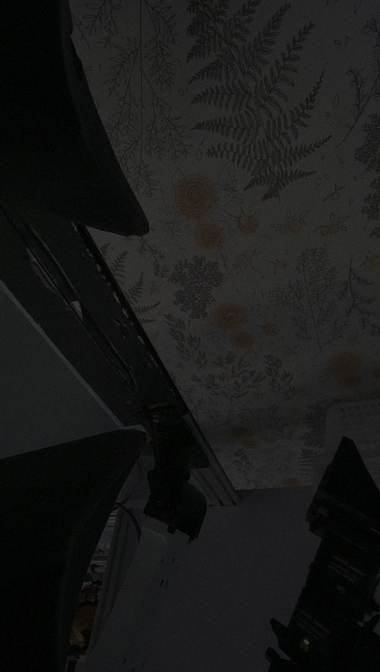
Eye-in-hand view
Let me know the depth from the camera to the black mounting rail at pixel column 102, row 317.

Approximately 16.6 inches.

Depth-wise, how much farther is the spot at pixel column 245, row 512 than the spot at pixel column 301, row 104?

Approximately 20.9 inches.

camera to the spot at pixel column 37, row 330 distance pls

Approximately 17.4 inches.

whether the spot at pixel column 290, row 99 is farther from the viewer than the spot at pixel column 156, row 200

No.

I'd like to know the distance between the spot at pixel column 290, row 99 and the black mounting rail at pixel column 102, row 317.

Approximately 11.5 inches.

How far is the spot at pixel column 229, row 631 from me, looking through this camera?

Approximately 25.2 inches.

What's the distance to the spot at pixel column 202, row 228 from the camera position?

Approximately 13.0 inches.

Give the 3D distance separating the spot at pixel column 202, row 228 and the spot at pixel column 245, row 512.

Approximately 27.3 inches.

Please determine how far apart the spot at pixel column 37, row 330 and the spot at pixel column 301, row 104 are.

Approximately 14.8 inches.

